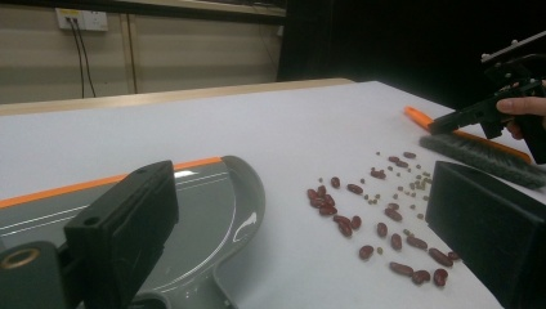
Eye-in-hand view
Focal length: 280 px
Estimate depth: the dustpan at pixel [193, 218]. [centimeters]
21.9 centimeters

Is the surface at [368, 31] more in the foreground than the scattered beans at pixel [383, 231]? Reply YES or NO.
NO

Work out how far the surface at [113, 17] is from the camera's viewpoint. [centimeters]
120.6 centimeters

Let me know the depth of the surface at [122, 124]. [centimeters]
33.4 centimeters

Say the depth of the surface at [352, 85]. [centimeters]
63.3 centimeters

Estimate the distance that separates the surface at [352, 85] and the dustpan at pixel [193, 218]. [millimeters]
522 millimeters

